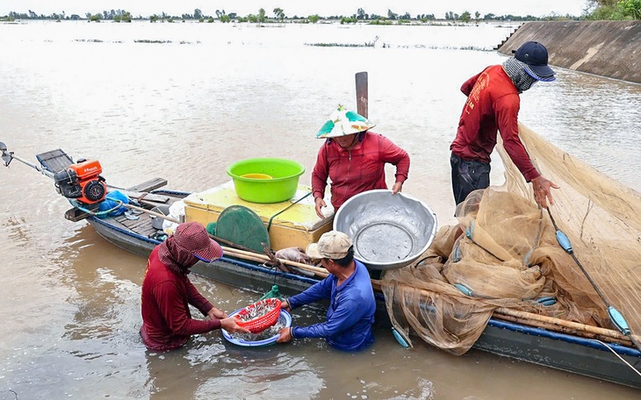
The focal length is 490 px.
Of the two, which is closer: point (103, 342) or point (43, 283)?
point (103, 342)

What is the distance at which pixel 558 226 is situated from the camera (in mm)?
3889

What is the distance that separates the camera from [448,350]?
3943 millimetres

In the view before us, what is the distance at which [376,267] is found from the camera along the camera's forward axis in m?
3.91

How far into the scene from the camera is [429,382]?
3.80m

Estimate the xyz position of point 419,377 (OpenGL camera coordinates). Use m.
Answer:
(0.78, -1.40, -3.86)

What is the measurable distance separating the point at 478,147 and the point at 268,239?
6.92ft

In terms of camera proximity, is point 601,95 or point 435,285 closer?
point 435,285

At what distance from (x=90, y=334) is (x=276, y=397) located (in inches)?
77.4

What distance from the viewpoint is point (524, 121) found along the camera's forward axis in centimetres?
1304

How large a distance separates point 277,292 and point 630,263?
284 cm

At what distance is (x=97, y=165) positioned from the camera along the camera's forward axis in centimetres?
598

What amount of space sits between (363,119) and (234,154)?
6627 mm

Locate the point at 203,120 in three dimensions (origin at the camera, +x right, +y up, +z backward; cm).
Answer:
(-321, 218, -1341)

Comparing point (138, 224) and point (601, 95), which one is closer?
point (138, 224)

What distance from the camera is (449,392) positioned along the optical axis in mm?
3711

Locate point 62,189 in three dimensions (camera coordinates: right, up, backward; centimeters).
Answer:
(-305, 13, -580)

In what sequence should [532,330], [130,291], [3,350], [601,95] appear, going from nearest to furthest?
[532,330], [3,350], [130,291], [601,95]

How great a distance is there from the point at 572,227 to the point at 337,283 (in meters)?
1.89

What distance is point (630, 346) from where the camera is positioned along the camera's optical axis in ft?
10.9

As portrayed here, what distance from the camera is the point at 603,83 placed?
18219 millimetres

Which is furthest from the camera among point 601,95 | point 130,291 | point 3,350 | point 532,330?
point 601,95

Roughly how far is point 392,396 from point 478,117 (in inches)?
94.6
